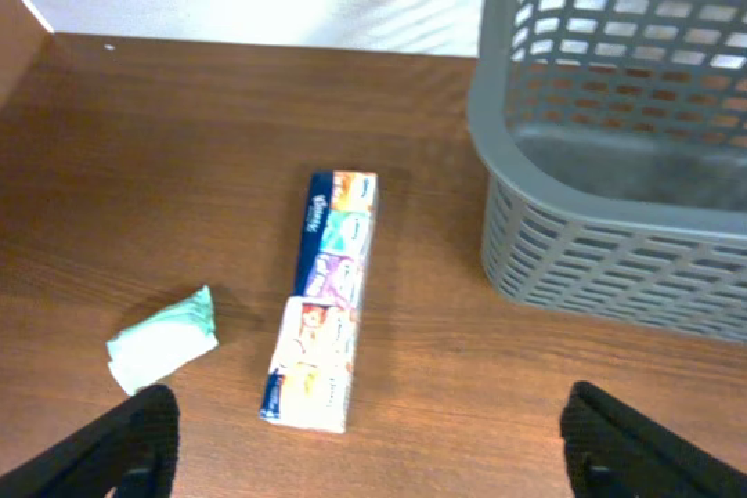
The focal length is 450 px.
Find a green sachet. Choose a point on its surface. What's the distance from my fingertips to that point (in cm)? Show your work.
Where the fingertips would meet: at (383, 409), depth ≈ 9.5 cm
Green sachet: at (163, 339), depth ≈ 44.7 cm
Forward = object depth - fingertip depth = 44.7 - 9.5 = 35.2 cm
Right of the fingertips ≈ -22.4 cm
Down from the fingertips ≈ 5.6 cm
Distance = sqrt(forward^2 + right^2 + down^2) = sqrt(35.2^2 + (-22.4)^2 + 5.6^2) = 42.1 cm
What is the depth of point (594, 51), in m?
0.419
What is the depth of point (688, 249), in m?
0.257
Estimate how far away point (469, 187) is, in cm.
55.0
